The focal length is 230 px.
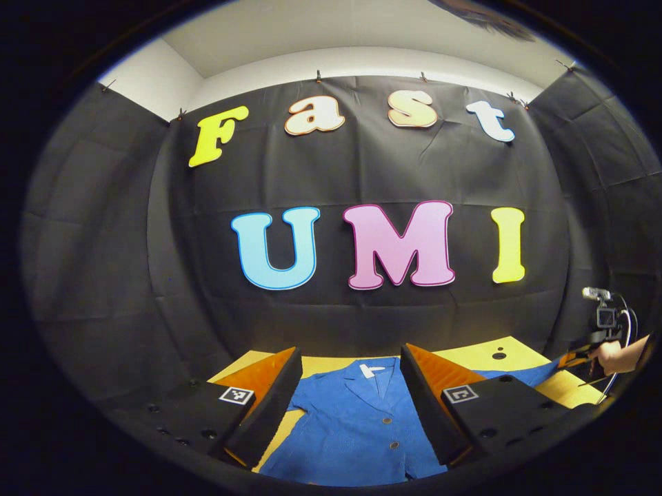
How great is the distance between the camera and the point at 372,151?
2.242 ft

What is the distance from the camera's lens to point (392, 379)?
53.1 cm

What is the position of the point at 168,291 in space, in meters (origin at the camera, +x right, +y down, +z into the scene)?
(-0.719, 0.205, 0.759)

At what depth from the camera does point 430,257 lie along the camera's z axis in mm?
661

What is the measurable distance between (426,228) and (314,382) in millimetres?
657

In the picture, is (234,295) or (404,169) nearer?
(404,169)

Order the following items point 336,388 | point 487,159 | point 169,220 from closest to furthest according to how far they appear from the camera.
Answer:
point 336,388 → point 487,159 → point 169,220

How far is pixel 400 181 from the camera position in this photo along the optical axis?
0.675 metres

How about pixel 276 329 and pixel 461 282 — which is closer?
pixel 461 282

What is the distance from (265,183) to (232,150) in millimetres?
254

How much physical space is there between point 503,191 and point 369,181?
1.662ft

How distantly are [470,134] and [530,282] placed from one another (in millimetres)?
700

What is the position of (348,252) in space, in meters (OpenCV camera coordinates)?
(0.057, 0.017, 0.722)

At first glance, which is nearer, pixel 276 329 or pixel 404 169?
pixel 404 169

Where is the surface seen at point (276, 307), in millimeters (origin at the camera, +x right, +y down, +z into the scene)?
(-210, 256, 797)

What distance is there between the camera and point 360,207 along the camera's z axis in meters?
0.696

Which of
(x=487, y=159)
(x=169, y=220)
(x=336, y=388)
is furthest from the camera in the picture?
(x=169, y=220)

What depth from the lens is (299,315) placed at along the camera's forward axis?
784mm

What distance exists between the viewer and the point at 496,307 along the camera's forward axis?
629mm

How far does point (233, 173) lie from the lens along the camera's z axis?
0.771 meters

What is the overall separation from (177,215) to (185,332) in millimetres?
594

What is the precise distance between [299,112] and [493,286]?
1.056 metres

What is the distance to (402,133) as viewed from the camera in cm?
66.1
